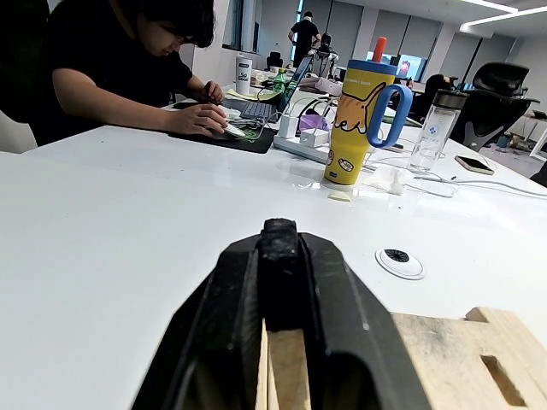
Pixel (184, 247) and pixel (439, 370) differ in depth, and the closer of them is pixel (439, 370).
The distance from the camera to pixel (492, 387) is 0.167 meters.
From the lens, pixel (442, 199) is about 0.513 meters away.
